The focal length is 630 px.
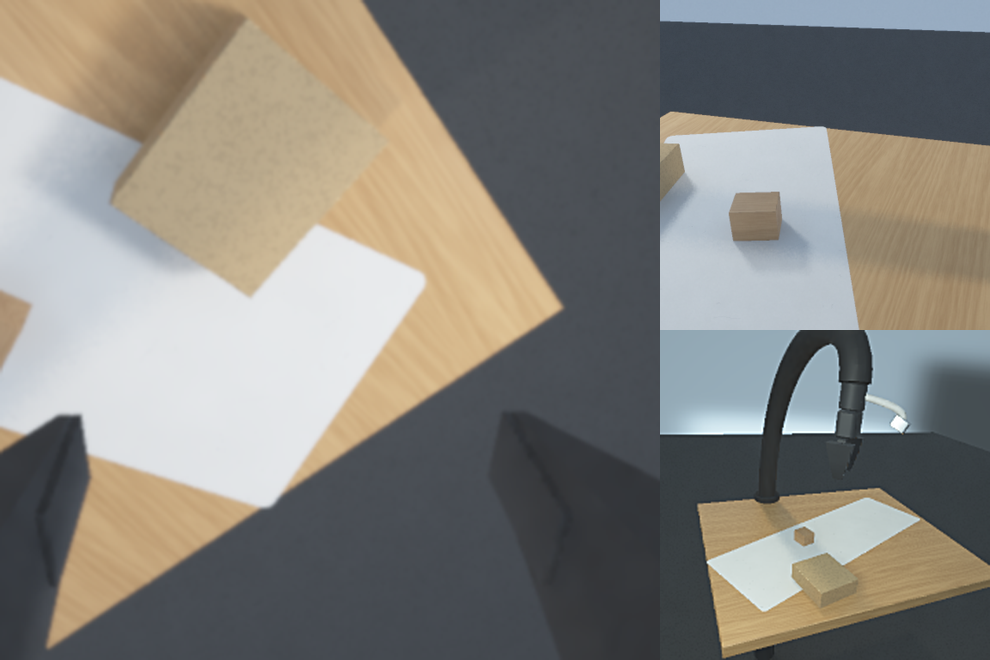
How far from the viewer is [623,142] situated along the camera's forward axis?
1300 mm

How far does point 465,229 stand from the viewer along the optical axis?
17.13 inches

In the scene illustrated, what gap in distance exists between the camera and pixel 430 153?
1.317ft

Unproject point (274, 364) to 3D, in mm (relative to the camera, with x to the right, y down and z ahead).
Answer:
(-41, 24, 458)

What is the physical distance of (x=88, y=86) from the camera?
0.33 meters

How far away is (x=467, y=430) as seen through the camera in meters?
1.61

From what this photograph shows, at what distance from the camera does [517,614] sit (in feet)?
6.71

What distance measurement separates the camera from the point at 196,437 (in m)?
0.48

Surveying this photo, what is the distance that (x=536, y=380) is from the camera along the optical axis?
1576mm

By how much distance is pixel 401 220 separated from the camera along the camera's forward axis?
0.42 m
